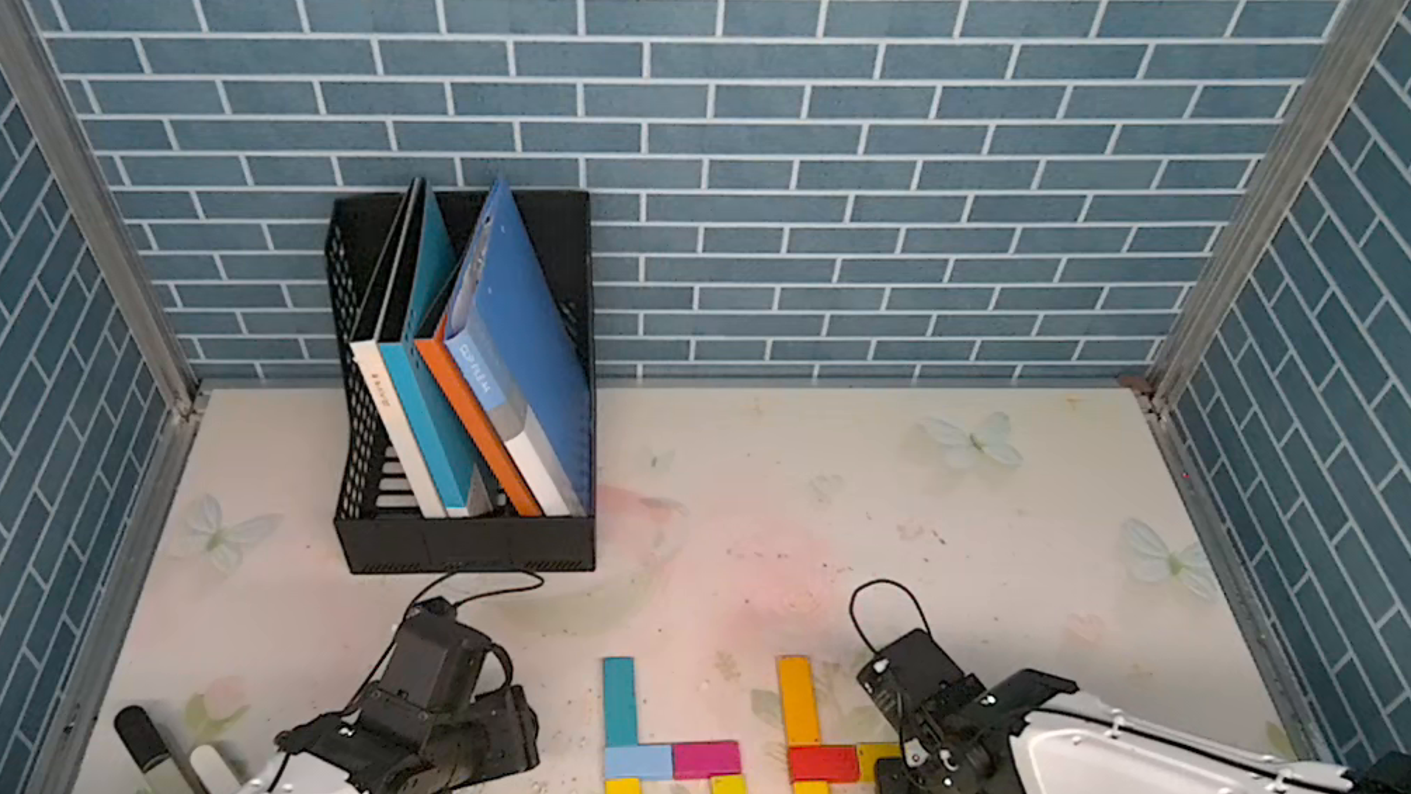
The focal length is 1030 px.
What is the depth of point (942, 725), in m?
0.689
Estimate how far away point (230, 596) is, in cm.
106.2
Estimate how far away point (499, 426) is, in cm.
91.6
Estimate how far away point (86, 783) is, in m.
0.928
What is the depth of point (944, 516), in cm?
113.7
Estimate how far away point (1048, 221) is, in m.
1.100
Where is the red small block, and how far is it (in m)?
(805, 763), 0.937 m
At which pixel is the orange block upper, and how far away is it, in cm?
(798, 690), 98.0 cm
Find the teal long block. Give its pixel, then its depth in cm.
(621, 693), 98.1 cm
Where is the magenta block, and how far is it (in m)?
(690, 760), 0.920 m
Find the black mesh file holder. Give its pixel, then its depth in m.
(382, 516), 1.119 m
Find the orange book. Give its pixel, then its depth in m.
(476, 420), 0.915 m
